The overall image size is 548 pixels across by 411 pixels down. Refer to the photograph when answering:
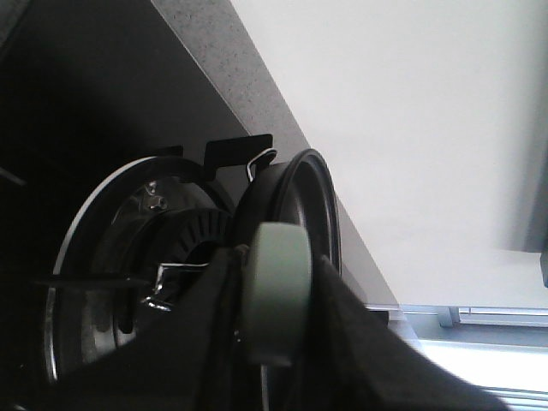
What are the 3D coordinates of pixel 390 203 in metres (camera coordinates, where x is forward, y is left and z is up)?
(0.685, -0.188, -0.028)

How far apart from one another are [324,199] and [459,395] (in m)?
0.230

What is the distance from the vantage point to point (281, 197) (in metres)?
0.198

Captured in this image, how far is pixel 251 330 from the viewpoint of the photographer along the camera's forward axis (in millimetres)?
99

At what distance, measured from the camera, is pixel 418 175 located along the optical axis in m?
0.597

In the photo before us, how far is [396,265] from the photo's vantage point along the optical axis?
3.094 feet

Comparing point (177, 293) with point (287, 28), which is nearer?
point (177, 293)

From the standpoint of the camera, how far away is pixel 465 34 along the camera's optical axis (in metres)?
0.378

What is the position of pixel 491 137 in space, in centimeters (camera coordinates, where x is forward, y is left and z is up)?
(50.1, -25.7, 5.8)

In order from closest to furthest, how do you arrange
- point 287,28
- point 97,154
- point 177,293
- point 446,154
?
point 177,293, point 97,154, point 287,28, point 446,154

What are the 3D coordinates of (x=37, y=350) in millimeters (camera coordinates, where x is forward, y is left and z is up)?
(183, 103, -71)

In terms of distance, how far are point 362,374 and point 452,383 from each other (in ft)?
0.044

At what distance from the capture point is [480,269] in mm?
890

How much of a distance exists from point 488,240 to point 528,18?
1.631 ft

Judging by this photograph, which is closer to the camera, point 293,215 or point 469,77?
point 293,215

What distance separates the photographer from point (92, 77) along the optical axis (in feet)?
0.774

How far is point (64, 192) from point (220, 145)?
0.110 m

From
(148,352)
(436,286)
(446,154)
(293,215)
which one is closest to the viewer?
(148,352)

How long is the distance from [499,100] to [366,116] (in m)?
0.139

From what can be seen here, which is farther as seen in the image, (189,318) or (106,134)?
(106,134)

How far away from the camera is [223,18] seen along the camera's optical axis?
1.259 feet

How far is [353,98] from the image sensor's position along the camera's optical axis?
0.473m

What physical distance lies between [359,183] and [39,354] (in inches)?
20.44
